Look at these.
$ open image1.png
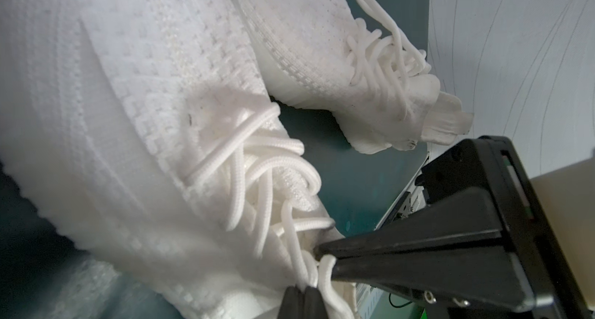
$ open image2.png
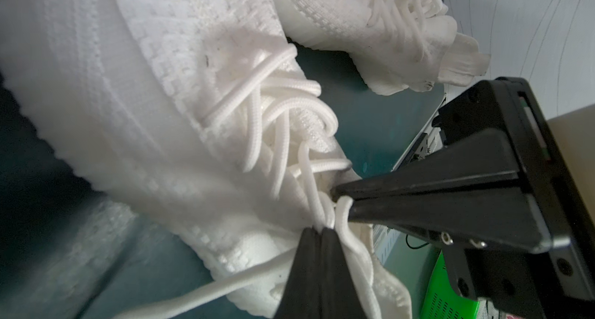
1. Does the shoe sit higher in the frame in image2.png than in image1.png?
yes
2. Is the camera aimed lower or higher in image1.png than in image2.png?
higher
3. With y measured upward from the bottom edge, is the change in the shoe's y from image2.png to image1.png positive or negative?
negative
